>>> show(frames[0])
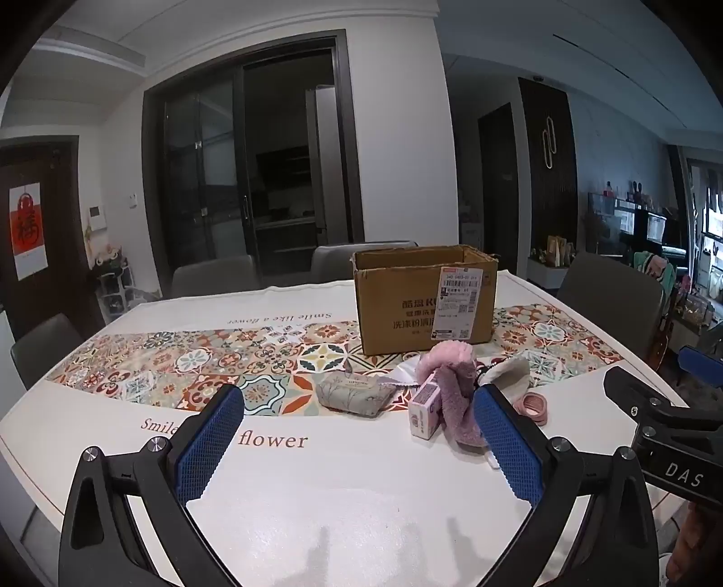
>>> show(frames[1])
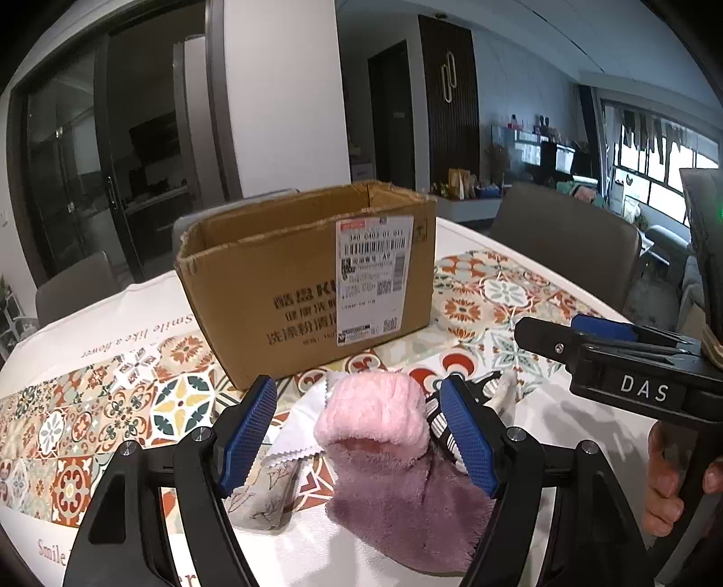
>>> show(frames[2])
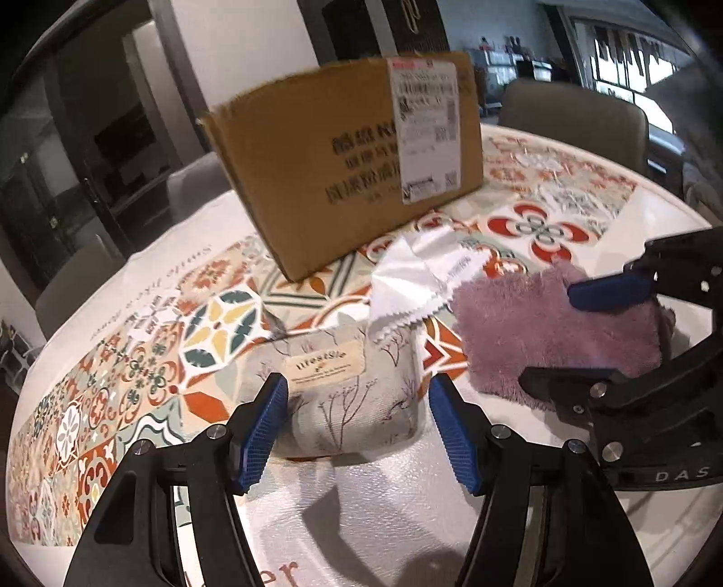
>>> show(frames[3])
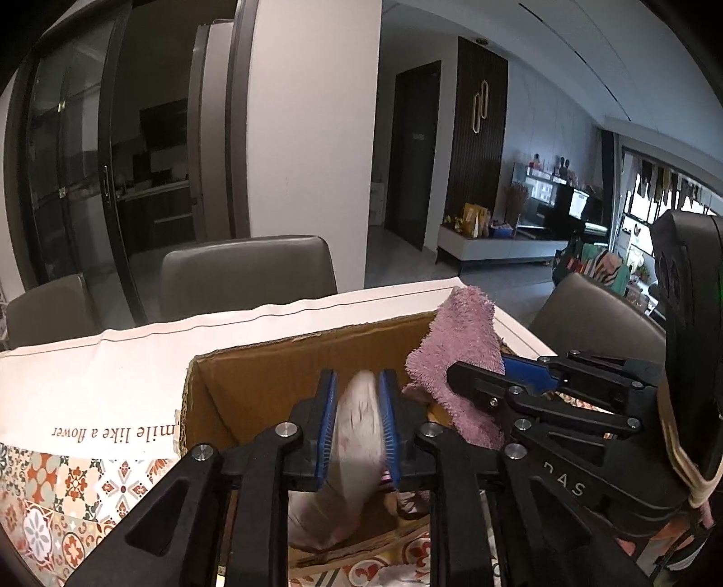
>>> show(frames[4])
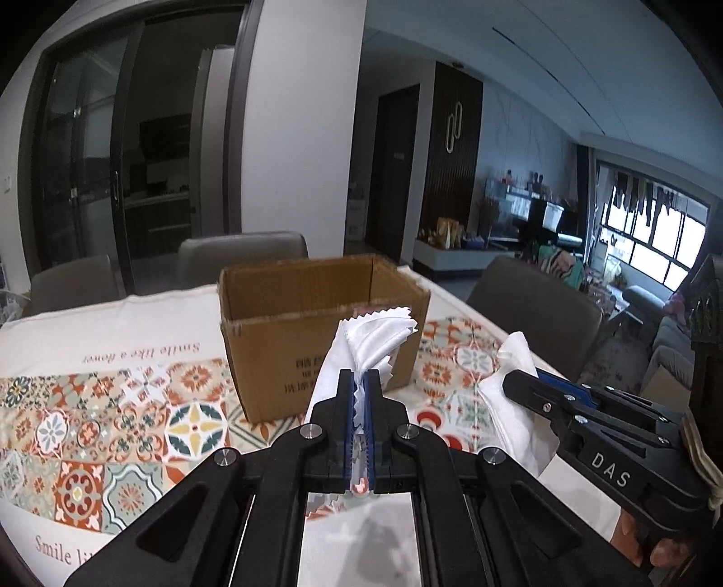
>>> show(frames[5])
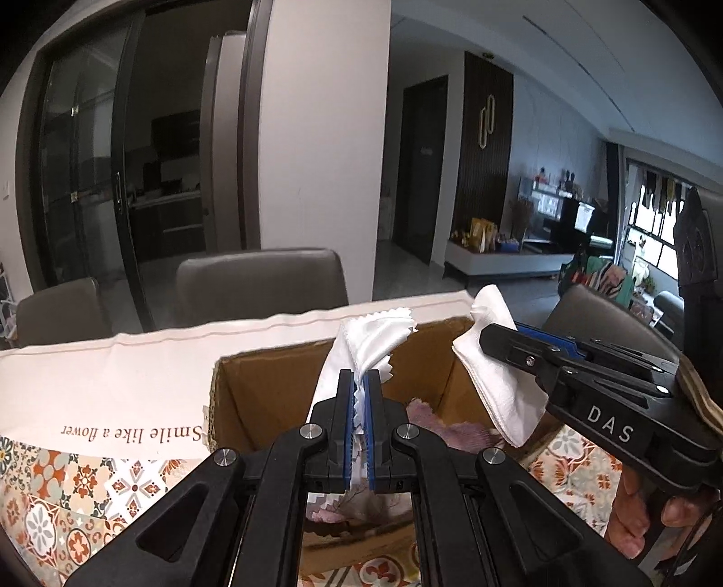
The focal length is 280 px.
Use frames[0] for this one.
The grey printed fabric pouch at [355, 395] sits 33 cm from the camera.
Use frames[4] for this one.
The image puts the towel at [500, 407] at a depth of 15 cm.
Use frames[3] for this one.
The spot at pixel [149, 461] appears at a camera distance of 21 cm.
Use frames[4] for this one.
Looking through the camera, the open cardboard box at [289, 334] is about 26 cm away.
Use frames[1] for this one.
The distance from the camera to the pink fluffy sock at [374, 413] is 16 cm.
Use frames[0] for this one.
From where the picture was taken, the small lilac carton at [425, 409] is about 27 cm away.
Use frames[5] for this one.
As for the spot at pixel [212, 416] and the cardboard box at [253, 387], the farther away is the cardboard box at [253, 387].
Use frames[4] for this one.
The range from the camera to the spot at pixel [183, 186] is 264 cm.
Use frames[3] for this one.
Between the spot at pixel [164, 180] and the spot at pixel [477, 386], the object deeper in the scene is the spot at pixel [164, 180].
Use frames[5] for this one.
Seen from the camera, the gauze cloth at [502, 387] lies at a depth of 14 cm.
